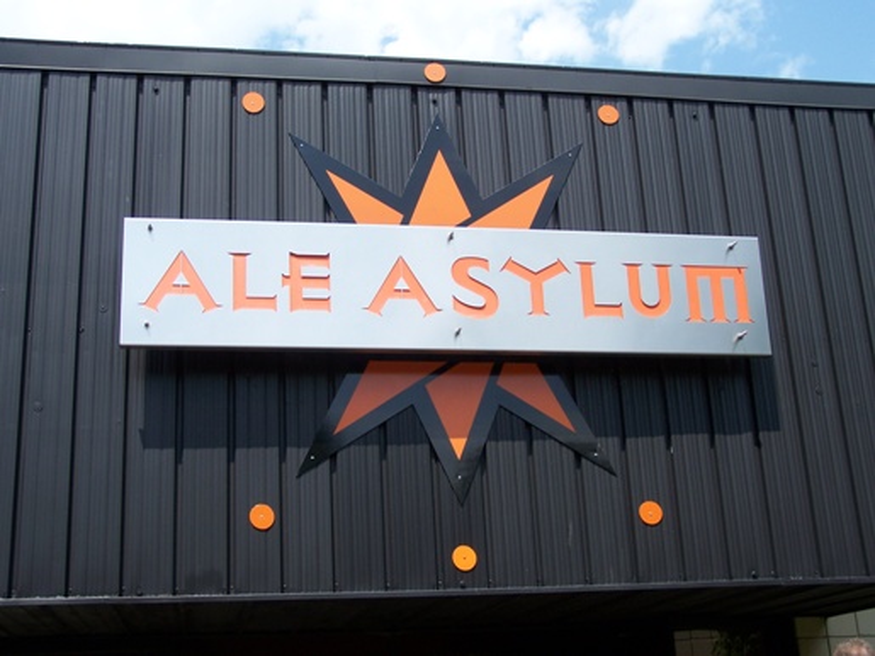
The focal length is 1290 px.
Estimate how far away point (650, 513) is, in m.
7.338
